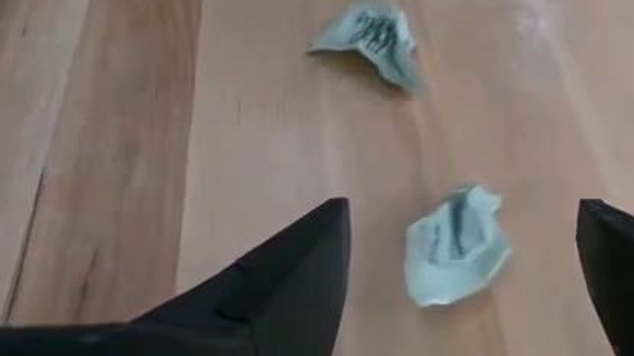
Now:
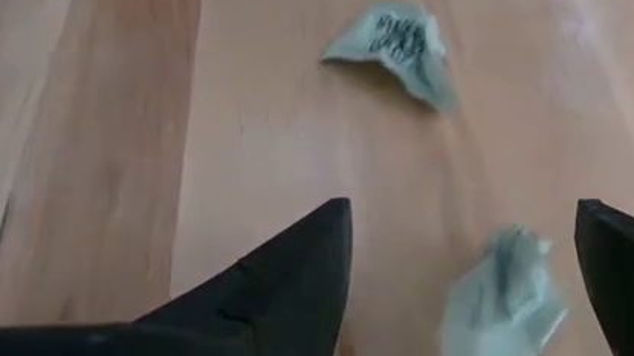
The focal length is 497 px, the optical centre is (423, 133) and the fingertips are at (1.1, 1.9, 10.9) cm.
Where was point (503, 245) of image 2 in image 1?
[457, 195]
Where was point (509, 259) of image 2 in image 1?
[462, 206]
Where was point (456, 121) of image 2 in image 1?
[424, 101]
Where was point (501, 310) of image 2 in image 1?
[456, 249]
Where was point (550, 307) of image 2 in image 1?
[497, 247]
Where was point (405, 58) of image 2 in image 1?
[379, 49]
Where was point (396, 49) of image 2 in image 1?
[372, 41]
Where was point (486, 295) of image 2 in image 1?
[443, 235]
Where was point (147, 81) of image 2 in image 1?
[157, 74]
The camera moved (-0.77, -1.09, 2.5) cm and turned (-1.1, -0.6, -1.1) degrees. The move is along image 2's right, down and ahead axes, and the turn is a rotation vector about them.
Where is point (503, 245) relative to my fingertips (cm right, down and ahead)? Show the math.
Match in image 1: (457, 195)
Lens distortion: small
Corrected for the turn = (457, 195) rotated by (1.1, 0.6, 1.1) degrees = (461, 186)
Parallax in y = 186 - 245 = -59 px
Pixels from centre = 186 - 133 = 53 px
Depth = (focal length × move down - pixels from centre × move ahead) / parallax = (497 × (-1.09) - 53 × 2.5) / (-59) = (-541.73 - 132.5) / (-59) = -674.23 / (-59) = 11.4 cm
Right of the camera = (x - centre x) × depth / focal length = (503 - 423) × 11.4 / 497 = 1.8 cm
Down from the camera = (y - centre y) × depth / focal length = (245 - 133) × 11.4 / 497 = 2.6 cm
Offset = (right, down, depth) - fingertips = (1.8, 2.6, 11.4) - (1.1, 1.9, 10.9) = (0.7, 0.7, 0.5) cm
If I closed now, would that point be between the fingertips? yes
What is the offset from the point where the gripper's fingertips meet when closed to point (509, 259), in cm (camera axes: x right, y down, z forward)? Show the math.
Match in image 1: (462, 206)
Lens distortion: small
Corrected for the turn = (462, 206) rotated by (1.1, 0.6, 1.1) degrees = (466, 197)
Parallax in y = 197 - 259 = -62 px
Pixels from centre = 197 - 133 = 64 px
Depth = (focal length × move down - pixels from centre × move ahead) / parallax = (497 × (-1.09) - 64 × 2.5) / (-62) = (-541.73 - 160) / (-62) = -701.73 / (-62) = 11.3 cm
Right of the camera = (x - centre x) × depth / focal length = (509 - 423) × 11.3 / 497 = 2.0 cm
Down from the camera = (y - centre y) × depth / focal length = (259 - 133) × 11.3 / 497 = 2.9 cm
Offset = (right, down, depth) - fingertips = (2.0, 2.9, 11.3) - (1.1, 1.9, 10.9) = (0.9, 1.0, 0.4) cm
If I closed now, would that point be between the fingertips? maybe
